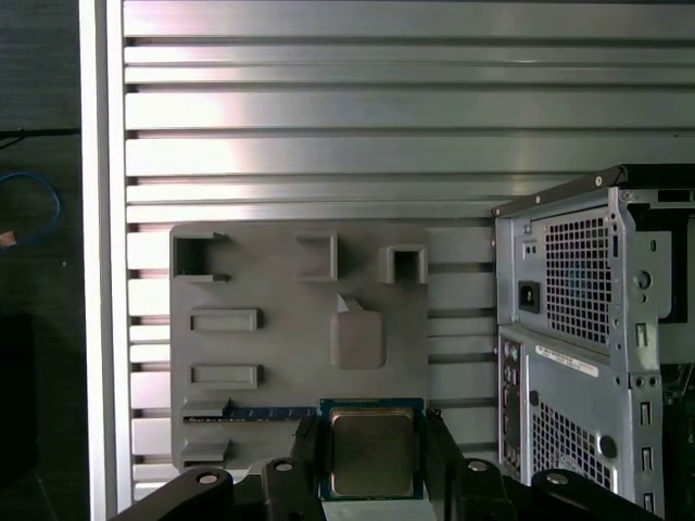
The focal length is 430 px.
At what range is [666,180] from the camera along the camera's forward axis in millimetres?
208

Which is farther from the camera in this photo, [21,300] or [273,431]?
[21,300]

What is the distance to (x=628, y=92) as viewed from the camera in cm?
38.2

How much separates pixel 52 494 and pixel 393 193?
1.37 m

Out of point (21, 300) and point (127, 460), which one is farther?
point (21, 300)

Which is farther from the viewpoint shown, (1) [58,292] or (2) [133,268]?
(1) [58,292]

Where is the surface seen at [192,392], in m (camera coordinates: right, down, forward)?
(-0.130, 0.106, 0.358)

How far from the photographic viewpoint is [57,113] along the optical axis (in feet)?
3.91

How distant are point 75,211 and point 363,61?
113.2 centimetres

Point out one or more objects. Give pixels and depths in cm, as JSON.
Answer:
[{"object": "cpu", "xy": [371, 462], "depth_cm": 14.9}, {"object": "tray", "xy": [272, 363], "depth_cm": 36.2}]

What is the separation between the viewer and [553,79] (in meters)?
0.38

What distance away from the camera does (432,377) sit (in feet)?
1.23

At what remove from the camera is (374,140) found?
1.221 feet

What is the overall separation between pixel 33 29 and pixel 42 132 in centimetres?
34.8

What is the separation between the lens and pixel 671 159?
1.260ft

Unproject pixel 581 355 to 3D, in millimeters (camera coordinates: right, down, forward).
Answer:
(136, 52, 248)

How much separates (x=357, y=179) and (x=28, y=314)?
122.0 cm

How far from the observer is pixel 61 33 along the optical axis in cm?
119.0
